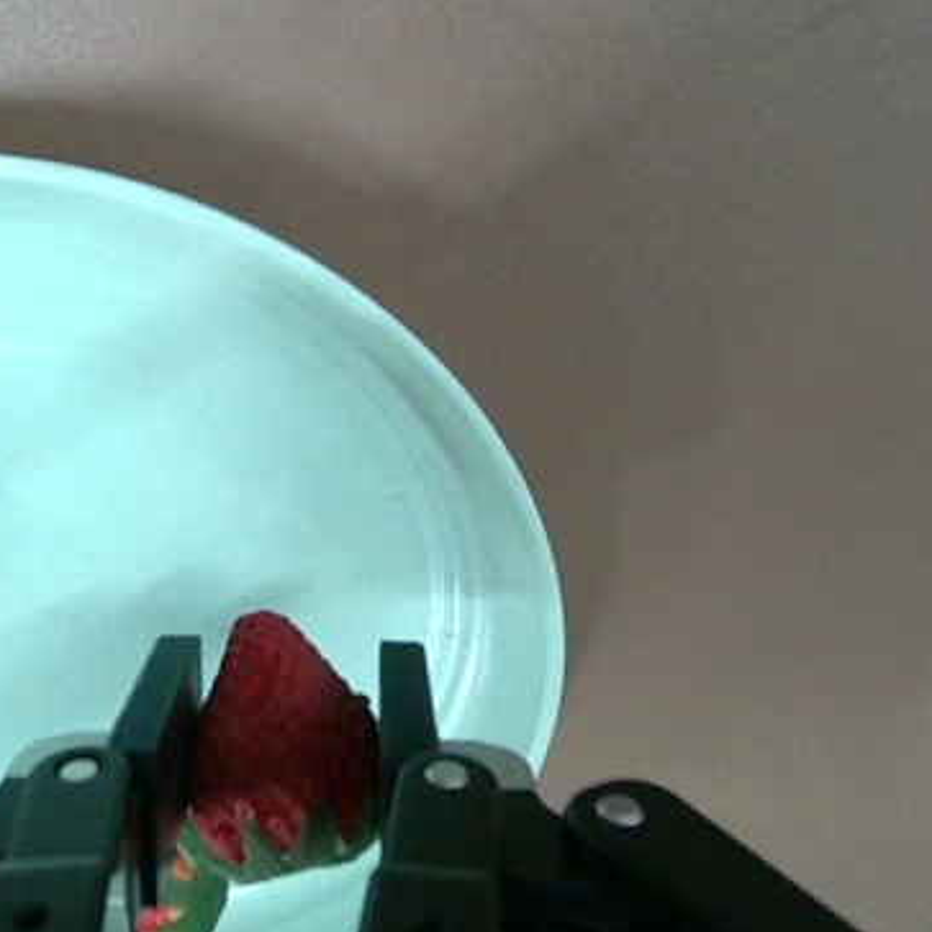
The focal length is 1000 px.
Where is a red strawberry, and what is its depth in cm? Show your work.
Pixel: (286, 750)
Edge pixels: (273, 877), (306, 641)
Apparent span = √((306 − 273)² + (877 − 641)²) = 238 px
Actual span ≈ 3.4 cm
Distance = focal length × actual span / apparent span = 1000 × 3.4 / 238 = 14.3 cm
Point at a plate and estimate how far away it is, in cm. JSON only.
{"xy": [52, 396], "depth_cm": 18.0}
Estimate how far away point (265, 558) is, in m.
0.195
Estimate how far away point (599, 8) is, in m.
0.159
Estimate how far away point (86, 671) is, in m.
0.207
